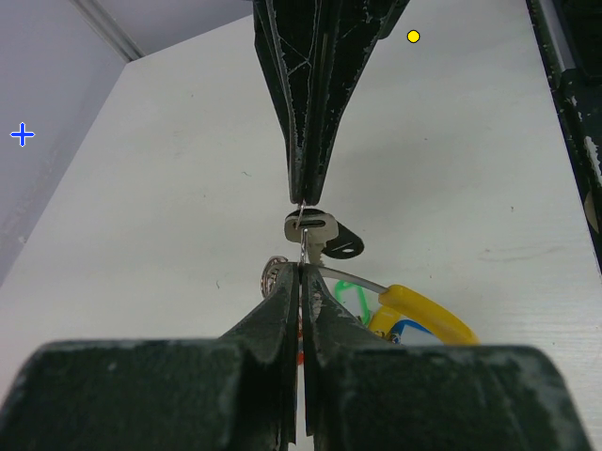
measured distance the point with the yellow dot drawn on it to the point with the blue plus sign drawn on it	61.1 centimeters
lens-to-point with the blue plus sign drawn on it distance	58.6 centimeters
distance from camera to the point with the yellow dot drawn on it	42.7 centimeters
